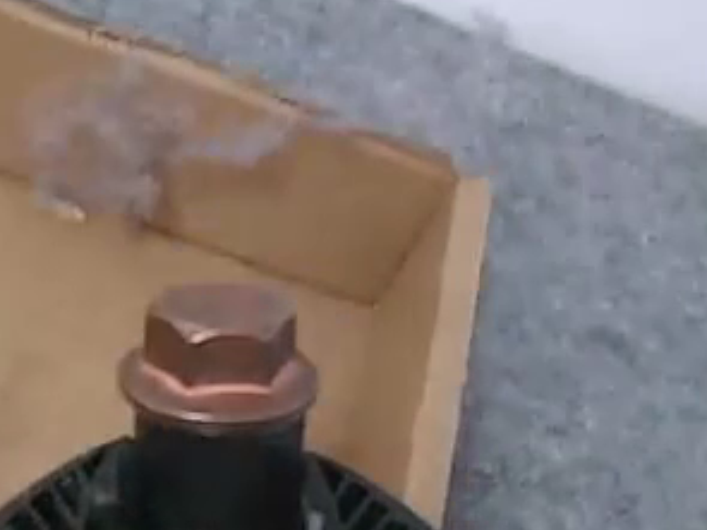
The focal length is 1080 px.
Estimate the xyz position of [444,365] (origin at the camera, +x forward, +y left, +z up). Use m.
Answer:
(0.177, -0.015, -0.016)

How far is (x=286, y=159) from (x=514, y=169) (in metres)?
0.090

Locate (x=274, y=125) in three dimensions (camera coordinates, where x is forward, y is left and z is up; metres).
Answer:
(0.215, 0.016, 0.028)

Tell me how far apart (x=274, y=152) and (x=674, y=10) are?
16.8 centimetres

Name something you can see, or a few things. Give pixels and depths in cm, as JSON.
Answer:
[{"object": "copper bolt", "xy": [216, 356], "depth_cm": 11.5}]

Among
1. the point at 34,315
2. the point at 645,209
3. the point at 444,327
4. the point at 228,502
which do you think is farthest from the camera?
the point at 645,209

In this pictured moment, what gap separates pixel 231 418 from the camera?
11.2 centimetres

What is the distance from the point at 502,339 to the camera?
0.246 meters

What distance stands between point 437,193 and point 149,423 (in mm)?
111

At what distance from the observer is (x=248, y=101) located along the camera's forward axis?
0.698 ft

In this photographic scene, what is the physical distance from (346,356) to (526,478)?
44 millimetres

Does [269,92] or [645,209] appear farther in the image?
[645,209]

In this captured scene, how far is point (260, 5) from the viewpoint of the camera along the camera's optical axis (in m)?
0.314

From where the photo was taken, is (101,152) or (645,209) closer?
(101,152)

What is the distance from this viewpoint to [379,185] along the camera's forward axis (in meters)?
0.220

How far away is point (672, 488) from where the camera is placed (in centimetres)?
23.1

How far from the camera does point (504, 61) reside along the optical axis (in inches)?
12.85

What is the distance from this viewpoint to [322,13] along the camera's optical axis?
1.053 ft
